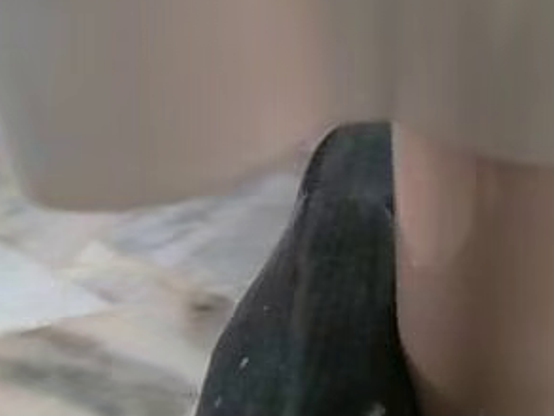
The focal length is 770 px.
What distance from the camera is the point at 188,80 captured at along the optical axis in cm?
6.5

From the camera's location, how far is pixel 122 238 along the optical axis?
117.0 cm

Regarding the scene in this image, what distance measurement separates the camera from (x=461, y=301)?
55 millimetres

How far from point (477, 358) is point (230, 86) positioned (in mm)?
30

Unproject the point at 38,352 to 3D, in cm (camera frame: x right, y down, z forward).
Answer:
(-28.9, 17.6, 99.4)

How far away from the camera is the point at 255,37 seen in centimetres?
6.4

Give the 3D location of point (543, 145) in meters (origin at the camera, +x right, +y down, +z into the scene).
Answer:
(0.021, -0.005, 0.058)

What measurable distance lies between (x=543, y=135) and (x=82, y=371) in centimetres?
97.4

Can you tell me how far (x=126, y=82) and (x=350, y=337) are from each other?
2.8 cm

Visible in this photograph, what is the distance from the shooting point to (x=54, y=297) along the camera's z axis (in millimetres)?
1066

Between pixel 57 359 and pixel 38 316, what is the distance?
78mm

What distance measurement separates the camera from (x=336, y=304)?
6.2 centimetres

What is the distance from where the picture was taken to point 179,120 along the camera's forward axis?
0.219 ft

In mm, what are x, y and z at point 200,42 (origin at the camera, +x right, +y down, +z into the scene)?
(-6, -14, 63)

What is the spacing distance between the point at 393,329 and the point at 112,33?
1.29 inches

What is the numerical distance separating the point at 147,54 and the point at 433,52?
23mm

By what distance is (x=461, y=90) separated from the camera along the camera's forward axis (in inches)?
2.35

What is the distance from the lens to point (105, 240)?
1.162 meters
